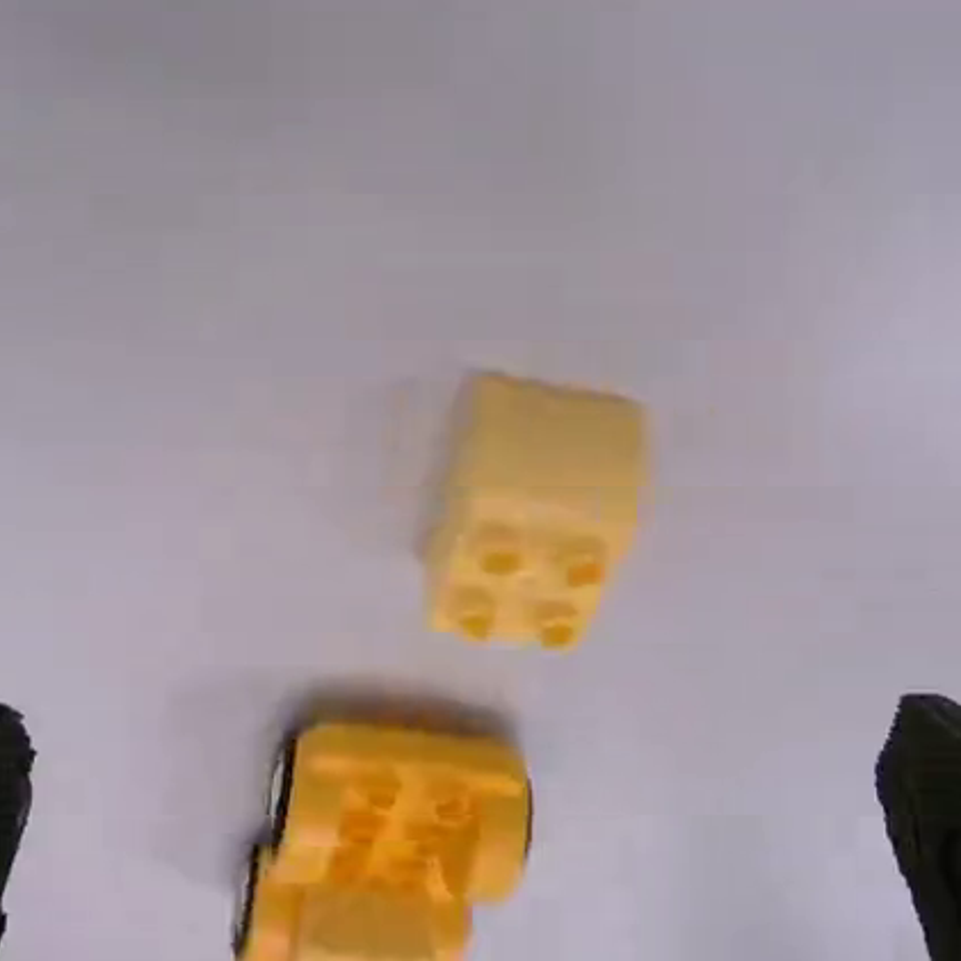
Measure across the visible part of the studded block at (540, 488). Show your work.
Real size ~ 5.0 cm
Edges: (507, 639), (563, 387)
Apparent size = sqrt((563 - 507)**2 + (639 - 387)**2) = 258 px
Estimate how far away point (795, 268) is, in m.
0.156
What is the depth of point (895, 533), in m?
0.194
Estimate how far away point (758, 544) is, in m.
0.192
